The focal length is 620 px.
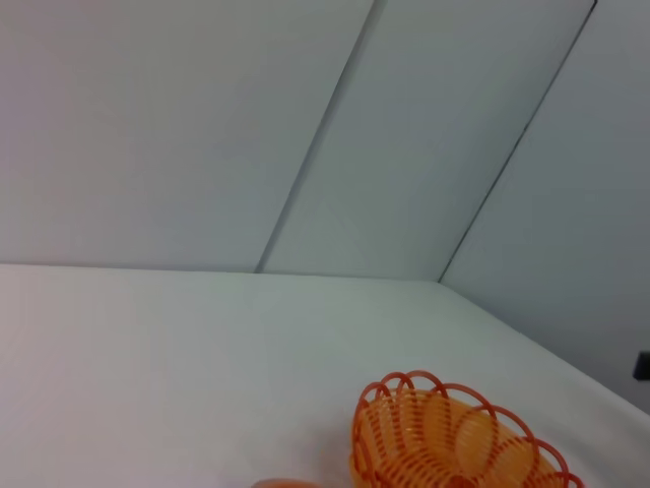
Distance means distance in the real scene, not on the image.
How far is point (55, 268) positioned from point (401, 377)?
9.80 inches

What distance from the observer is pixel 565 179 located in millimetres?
840

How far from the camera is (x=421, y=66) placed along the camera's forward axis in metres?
0.637

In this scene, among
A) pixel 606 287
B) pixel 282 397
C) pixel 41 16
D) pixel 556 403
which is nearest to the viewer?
pixel 41 16

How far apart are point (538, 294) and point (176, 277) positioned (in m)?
0.544

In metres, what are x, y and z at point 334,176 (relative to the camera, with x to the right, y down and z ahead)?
(0.017, -0.072, 0.627)

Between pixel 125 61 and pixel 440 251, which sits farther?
pixel 440 251

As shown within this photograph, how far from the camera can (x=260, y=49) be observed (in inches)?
19.09

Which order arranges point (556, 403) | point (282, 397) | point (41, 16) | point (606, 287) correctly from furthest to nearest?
1. point (606, 287)
2. point (556, 403)
3. point (282, 397)
4. point (41, 16)

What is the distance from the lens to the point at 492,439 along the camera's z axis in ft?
1.337

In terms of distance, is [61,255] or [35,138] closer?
[35,138]

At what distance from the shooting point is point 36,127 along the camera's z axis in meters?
0.392

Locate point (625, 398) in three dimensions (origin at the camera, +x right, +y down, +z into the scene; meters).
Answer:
(0.390, 0.192, 0.794)

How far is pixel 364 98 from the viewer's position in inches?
23.61

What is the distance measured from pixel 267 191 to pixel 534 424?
321 mm

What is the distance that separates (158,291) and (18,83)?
175mm

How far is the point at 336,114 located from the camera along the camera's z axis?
0.583m

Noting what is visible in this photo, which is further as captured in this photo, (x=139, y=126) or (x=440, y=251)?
(x=440, y=251)

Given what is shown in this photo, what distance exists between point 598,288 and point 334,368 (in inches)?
19.04

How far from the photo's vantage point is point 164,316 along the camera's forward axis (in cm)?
43.8

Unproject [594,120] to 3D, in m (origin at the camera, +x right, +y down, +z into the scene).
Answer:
(0.363, -0.166, 0.822)

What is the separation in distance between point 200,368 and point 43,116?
18.7 centimetres

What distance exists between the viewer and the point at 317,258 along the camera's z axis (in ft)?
2.224
